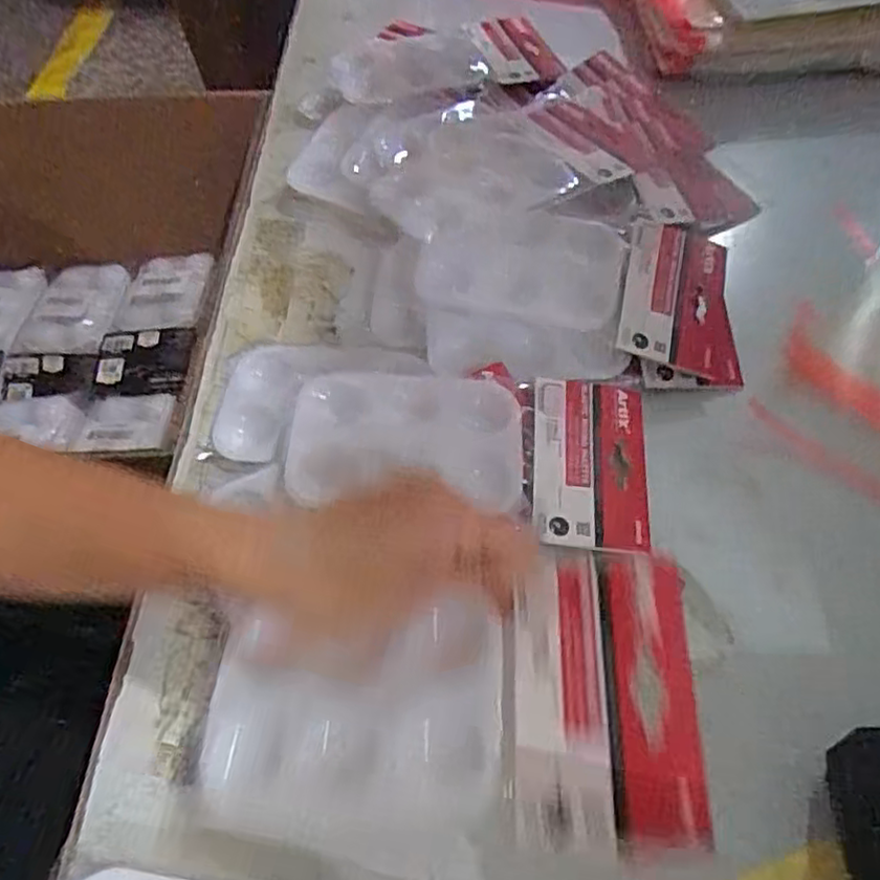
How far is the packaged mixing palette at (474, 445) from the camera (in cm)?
38.3
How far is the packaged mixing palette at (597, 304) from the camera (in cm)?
44.5
